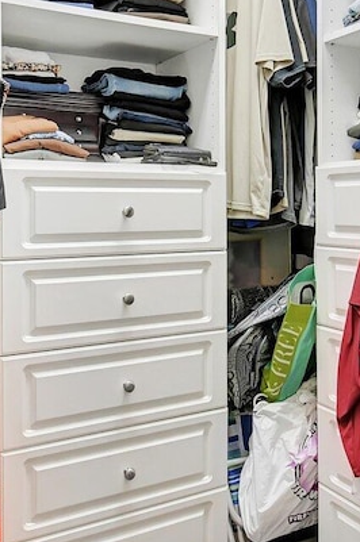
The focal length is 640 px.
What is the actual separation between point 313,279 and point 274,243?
42 centimetres

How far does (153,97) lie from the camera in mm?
1956

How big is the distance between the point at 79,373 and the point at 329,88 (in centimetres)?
109

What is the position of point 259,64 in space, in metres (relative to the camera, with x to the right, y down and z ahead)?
(0.26, -0.67, 1.97)

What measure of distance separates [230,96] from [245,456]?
3.99ft

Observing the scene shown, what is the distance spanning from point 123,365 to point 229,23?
1.16 metres

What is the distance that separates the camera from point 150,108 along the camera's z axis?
1.96 m

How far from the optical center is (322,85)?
189 centimetres

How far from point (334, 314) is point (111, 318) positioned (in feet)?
2.11

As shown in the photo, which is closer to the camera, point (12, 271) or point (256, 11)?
point (12, 271)

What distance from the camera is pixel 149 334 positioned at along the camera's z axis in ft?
6.07

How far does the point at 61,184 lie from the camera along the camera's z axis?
1.66m

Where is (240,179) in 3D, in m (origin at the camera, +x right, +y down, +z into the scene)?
(0.20, -0.30, 2.05)

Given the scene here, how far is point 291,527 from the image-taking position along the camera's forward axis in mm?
2112

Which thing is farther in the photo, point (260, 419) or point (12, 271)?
point (260, 419)

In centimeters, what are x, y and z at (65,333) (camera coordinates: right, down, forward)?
(-29, 15, 172)

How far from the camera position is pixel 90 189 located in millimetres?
1694

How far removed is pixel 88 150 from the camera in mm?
1897

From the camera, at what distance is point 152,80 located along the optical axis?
6.47ft

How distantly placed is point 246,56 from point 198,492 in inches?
52.2

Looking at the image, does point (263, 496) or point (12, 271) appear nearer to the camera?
point (12, 271)
